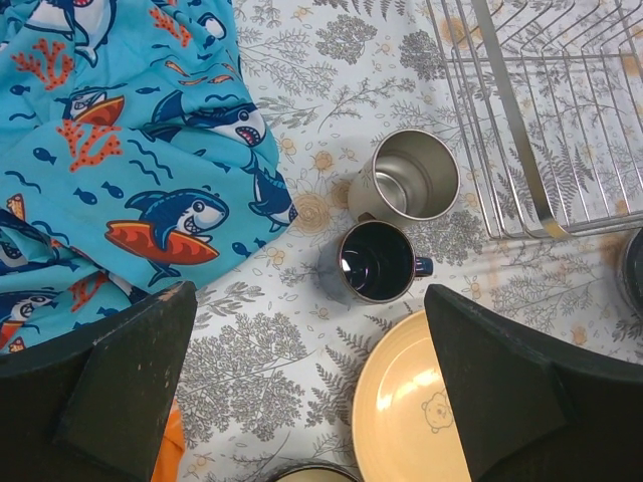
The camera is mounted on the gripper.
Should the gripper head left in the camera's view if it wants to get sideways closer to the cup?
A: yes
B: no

B

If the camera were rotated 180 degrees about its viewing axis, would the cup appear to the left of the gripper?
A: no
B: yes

B

